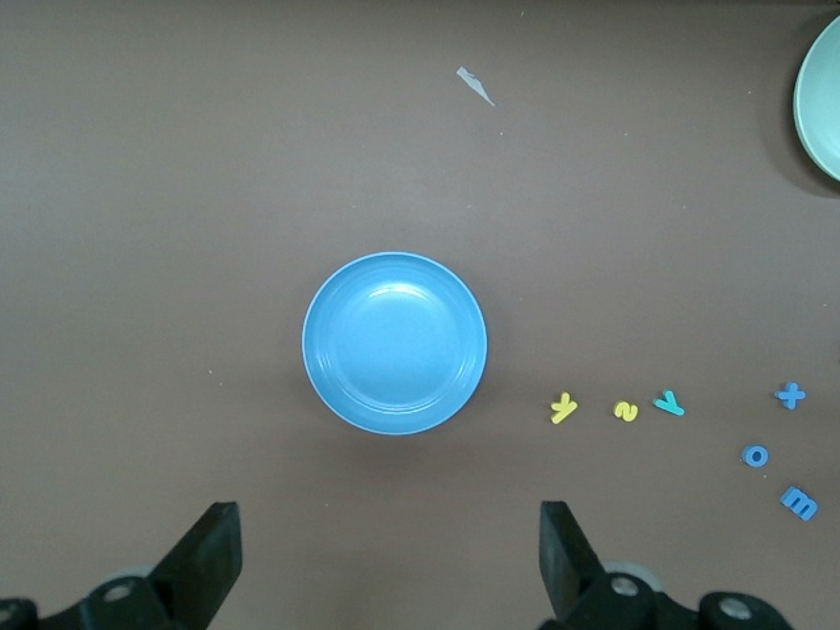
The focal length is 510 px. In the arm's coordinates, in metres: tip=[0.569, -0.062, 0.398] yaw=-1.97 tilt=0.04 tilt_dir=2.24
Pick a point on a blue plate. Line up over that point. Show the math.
Blue plate: at (395, 334)
Spot straight below the gripper: (421, 333)
Error right in the picture ≈ -0.028 m
Error up in the picture ≈ 0.000 m
Picture right, in the arm's axes = (cos(yaw), sin(yaw)) = (cos(-1.97), sin(-1.97)) = (-0.389, -0.921)
Picture up, in the arm's axes = (-sin(yaw), cos(yaw)) = (0.921, -0.389)
Move = error right * picture right + error up * picture up = -0.028 * (-0.389, -0.921) + 0.000 * (0.921, -0.389) = (0.011, 0.026) m
Goal = tip + move = (0.569, -0.062) + (0.011, 0.026) = (0.580, -0.036) m
Length of the move = sqrt(0.011^2 + 0.026^2) = 0.028 m
Already lined up (within 0.02 m)? 0.028 >= 0.02, so no
